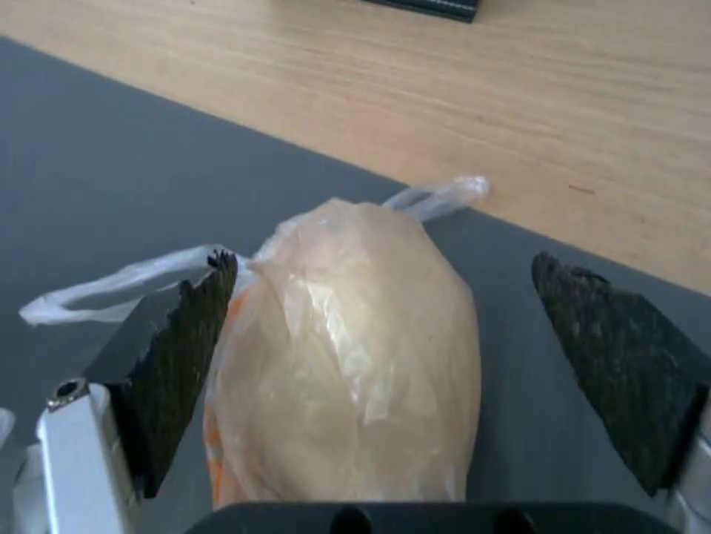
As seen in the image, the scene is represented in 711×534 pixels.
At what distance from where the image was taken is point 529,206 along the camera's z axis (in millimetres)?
171

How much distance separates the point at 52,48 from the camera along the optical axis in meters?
0.273

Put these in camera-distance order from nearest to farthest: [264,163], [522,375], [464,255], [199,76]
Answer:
1. [522,375]
2. [464,255]
3. [264,163]
4. [199,76]

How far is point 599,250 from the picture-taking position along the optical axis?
0.515 feet

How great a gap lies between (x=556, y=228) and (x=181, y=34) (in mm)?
280

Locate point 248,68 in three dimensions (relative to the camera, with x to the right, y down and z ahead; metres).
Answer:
(-0.074, -0.103, 0.245)

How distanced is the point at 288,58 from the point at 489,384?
0.207 metres

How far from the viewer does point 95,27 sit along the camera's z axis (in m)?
0.287

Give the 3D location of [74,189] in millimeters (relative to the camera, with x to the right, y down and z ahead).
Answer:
(-153, -32, 194)

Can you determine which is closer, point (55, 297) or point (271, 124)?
point (55, 297)

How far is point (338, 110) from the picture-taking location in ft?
0.709

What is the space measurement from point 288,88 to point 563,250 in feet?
0.569

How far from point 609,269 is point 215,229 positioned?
0.584 ft

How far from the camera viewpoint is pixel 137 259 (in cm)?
16.7

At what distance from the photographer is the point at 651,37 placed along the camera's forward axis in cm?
24.1

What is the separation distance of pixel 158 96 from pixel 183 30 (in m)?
0.071

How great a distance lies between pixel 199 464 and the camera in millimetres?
122

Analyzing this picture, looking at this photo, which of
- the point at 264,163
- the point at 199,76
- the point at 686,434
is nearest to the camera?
the point at 686,434

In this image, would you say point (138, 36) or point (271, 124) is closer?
point (271, 124)

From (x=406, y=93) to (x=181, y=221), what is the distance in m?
0.141

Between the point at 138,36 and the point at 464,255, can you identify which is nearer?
the point at 464,255

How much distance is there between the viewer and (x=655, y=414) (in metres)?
0.076

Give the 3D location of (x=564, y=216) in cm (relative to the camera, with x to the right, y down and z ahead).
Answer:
(9.7, -1.9, 16.7)
